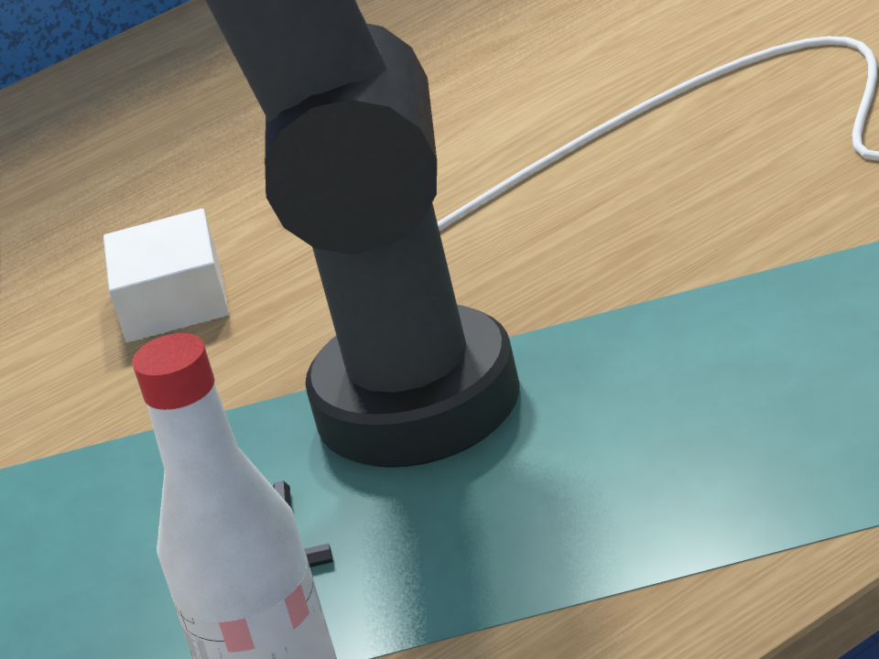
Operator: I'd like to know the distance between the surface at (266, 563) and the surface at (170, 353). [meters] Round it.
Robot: 0.1 m.
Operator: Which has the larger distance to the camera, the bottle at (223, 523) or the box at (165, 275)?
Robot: The box.
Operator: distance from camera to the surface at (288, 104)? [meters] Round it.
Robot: 1.2 m.
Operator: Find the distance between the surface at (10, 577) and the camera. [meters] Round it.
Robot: 1.3 m.
